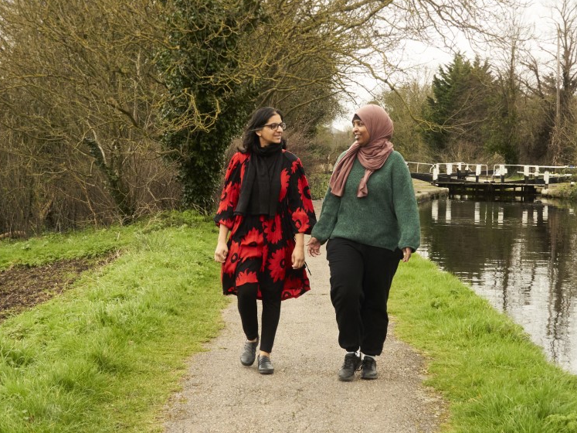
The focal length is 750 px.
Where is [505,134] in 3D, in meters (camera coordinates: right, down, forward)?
(14.66, -5.51, 50.13)

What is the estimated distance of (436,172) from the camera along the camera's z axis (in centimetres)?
4496

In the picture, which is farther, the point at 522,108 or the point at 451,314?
the point at 522,108

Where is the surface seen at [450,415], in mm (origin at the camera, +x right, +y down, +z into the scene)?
(953, 1169, 4372)

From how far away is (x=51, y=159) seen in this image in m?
18.3

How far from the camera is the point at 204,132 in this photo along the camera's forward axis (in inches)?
623

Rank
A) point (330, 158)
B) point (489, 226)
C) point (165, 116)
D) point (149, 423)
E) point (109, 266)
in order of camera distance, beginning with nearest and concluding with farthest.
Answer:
point (149, 423), point (109, 266), point (165, 116), point (489, 226), point (330, 158)

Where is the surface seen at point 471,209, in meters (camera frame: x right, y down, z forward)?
(7.69, -0.31, 31.23)

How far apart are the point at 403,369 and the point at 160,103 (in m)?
9.89

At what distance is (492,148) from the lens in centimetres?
5015

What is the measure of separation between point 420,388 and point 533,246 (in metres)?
14.1

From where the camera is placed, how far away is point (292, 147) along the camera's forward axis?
2613 centimetres

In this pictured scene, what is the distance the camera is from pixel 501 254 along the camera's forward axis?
54.6ft

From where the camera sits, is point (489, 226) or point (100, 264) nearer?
point (100, 264)

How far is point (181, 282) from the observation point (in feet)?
28.4

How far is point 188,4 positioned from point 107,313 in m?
9.06

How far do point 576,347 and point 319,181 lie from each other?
24.4 m

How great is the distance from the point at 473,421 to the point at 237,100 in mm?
12166

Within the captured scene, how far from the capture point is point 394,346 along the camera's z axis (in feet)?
20.4

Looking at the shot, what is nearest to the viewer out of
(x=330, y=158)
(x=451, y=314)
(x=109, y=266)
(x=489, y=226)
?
(x=451, y=314)

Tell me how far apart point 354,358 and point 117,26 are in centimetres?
1157

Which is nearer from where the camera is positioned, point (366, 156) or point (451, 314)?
point (366, 156)

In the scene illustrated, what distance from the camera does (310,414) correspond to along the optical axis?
428 cm
